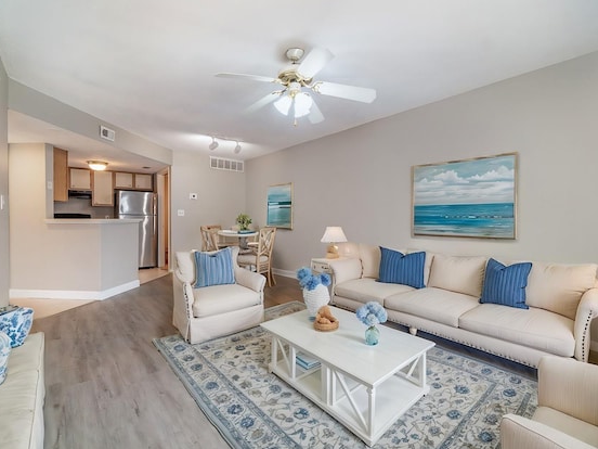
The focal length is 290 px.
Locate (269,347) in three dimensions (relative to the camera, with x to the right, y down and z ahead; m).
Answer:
(-0.27, 1.13, 2.66)

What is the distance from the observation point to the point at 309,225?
204 inches

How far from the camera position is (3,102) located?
2.55m

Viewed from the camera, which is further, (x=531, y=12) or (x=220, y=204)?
(x=220, y=204)

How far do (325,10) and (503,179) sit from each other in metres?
2.37

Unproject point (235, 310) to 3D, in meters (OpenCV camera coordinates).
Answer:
(-0.64, 0.86, 2.92)

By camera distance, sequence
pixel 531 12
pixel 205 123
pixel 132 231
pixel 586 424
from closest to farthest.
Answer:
1. pixel 586 424
2. pixel 531 12
3. pixel 205 123
4. pixel 132 231

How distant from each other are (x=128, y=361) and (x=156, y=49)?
2552mm

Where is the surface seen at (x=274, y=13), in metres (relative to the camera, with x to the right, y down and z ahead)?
(-0.16, -1.38, 1.88)

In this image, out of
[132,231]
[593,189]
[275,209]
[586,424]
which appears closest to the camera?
[586,424]

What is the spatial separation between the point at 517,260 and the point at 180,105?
400 centimetres

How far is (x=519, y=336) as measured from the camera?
2093 mm

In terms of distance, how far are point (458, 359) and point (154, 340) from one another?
9.14 ft

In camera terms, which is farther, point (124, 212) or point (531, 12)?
point (124, 212)

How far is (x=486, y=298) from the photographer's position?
8.50 ft

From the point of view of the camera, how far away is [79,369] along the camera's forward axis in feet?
7.65

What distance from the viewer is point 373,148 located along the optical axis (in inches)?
160

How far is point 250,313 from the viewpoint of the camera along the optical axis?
118 inches

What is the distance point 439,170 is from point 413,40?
5.34 ft

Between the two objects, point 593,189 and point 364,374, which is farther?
point 593,189

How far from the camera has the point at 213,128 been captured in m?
4.32

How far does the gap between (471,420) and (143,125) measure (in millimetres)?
4876

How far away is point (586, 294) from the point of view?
2.08 meters
